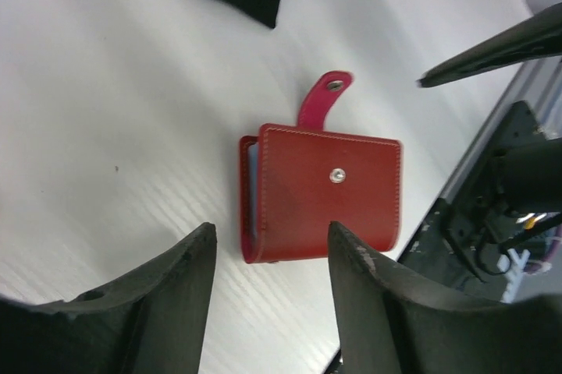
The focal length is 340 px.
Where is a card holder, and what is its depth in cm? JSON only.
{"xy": [321, 175], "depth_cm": 19.9}
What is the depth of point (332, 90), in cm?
20.8
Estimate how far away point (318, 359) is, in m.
0.210
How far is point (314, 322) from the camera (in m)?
0.212
